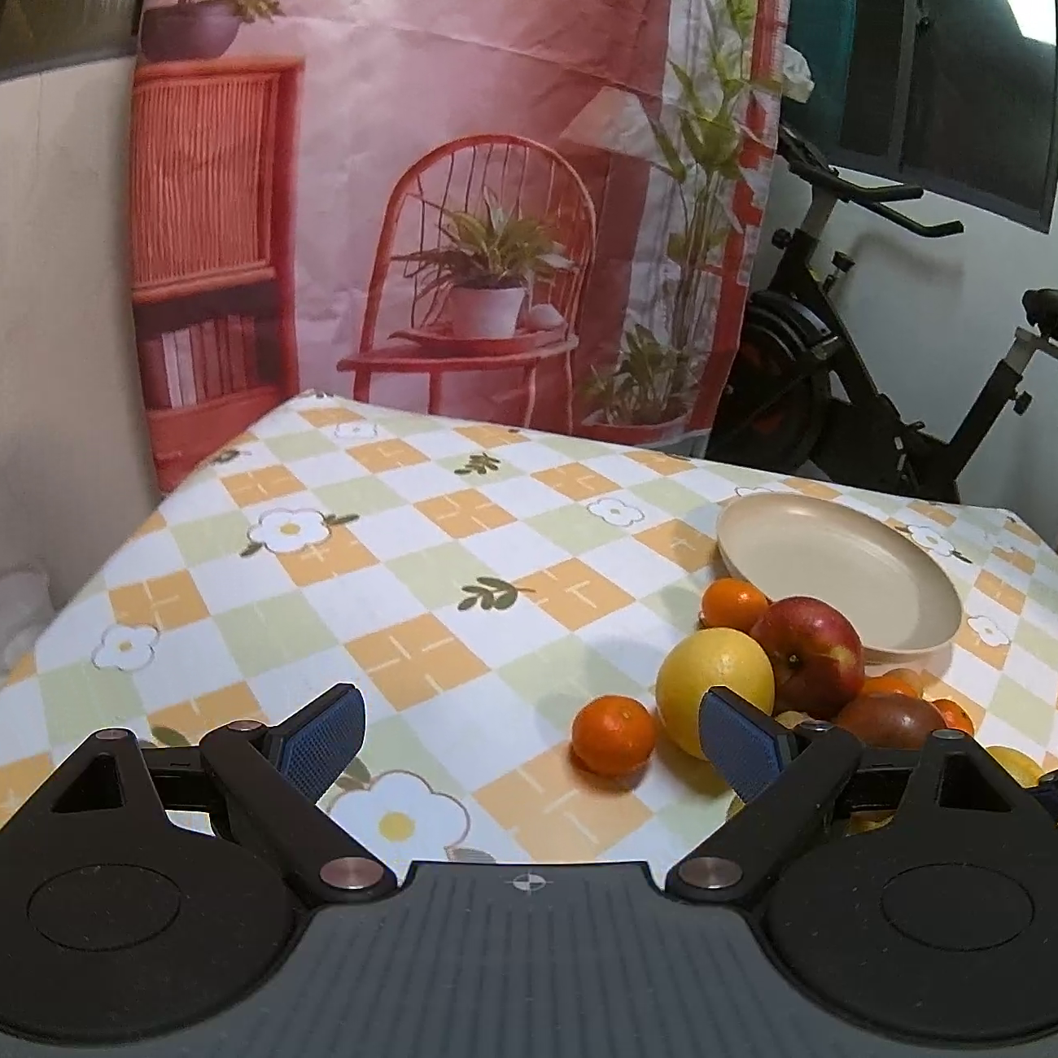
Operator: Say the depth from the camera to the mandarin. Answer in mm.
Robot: ~249 millimeters
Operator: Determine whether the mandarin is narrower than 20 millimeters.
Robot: No
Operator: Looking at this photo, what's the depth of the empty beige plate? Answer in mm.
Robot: ~432 millimeters
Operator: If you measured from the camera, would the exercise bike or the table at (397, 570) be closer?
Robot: The table
